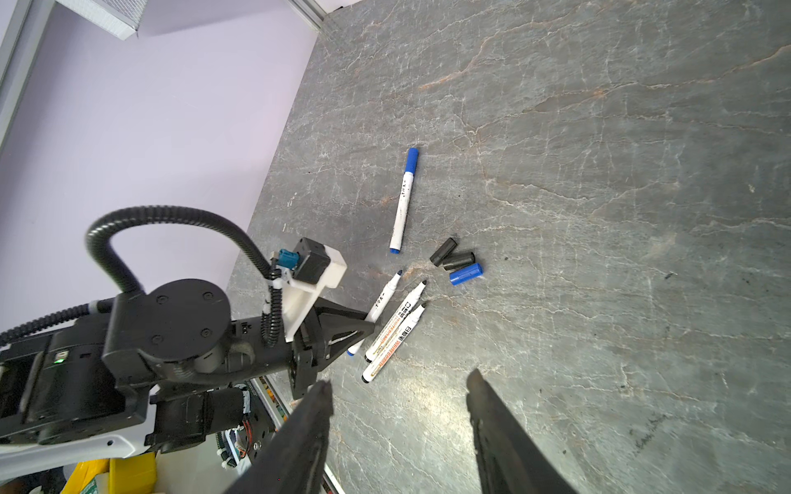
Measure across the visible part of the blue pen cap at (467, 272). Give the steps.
Physical size ≈ 3.6 cm
Edges: (450, 280), (481, 267)
Size in pixels = sqrt((481 - 450)^2 + (280 - 267)^2) = 34 px
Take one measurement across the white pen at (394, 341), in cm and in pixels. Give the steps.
Physical size ≈ 12.5 cm
Edges: (364, 380), (426, 302)
Size in pixels = sqrt((426 - 364)^2 + (380 - 302)^2) = 100 px
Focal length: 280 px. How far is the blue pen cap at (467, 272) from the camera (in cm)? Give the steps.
Depth = focal length * physical size / size in pixels = 280 * 3.6 / 34 = 29.6 cm
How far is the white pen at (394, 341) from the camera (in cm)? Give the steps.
Depth = focal length * physical size / size in pixels = 280 * 12.5 / 100 = 35.0 cm
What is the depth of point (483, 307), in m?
0.288
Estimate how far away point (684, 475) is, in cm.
18.4
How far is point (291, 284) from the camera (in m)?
0.258
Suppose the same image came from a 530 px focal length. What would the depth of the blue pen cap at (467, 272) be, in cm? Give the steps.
Depth = focal length * physical size / size in pixels = 530 * 3.6 / 34 = 56.1 cm
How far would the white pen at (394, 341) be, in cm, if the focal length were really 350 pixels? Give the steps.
Depth = focal length * physical size / size in pixels = 350 * 12.5 / 100 = 43.8 cm
